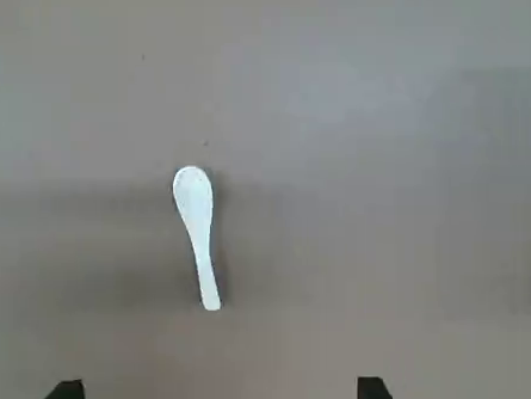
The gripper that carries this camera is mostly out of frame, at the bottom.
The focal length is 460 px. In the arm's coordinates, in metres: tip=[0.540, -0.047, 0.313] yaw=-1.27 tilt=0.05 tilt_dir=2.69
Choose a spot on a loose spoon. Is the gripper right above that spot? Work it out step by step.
Loose spoon: at (196, 231)
Going straight down, the gripper lands at: (253, 228)
Gap right in the picture ≈ -0.054 m
Gap up in the picture ≈ 0.000 m
Picture right, in the arm's axes = (cos(yaw), sin(yaw)) = (cos(-1.27), sin(-1.27)) = (0.296, -0.955)
Picture up, in the arm's axes = (-sin(yaw), cos(yaw)) = (0.955, 0.296)
Move = gap right × picture right + gap up × picture up = -0.054 × (0.296, -0.955) + 0.000 × (0.955, 0.296) = (-0.016, 0.052) m
Goal = tip + move = (0.540, -0.047) + (-0.016, 0.052) = (0.524, 0.005) m
Distance to move = √((-0.016)² + 0.052²) = 0.054 m
Lined up (within 0.02 m)? 0.054 ≥ 0.02, so no
